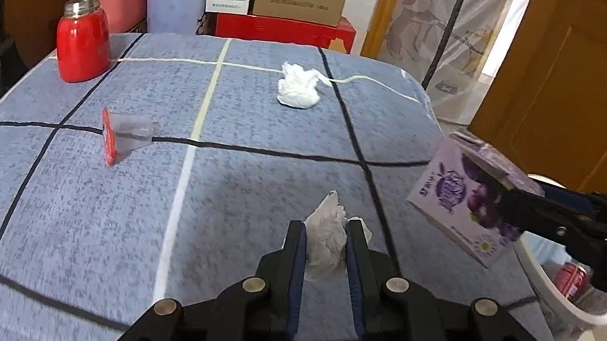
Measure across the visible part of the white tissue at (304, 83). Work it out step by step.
Actual span ≈ 4.3 cm
Opposite edges: (298, 107), (308, 70)
Apparent span = sqrt((308 - 298)^2 + (107 - 70)^2) = 38 px
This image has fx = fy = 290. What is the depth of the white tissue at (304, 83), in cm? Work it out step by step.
Distance from the camera = focal length * actual span / apparent span = 290 * 4.3 / 38 = 32.8 cm
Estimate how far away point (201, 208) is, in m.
0.192
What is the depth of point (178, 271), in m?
0.151
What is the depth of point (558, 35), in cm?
88.2
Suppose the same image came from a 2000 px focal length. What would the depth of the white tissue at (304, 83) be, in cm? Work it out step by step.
Distance from the camera = focal length * actual span / apparent span = 2000 * 4.3 / 38 = 226.3 cm
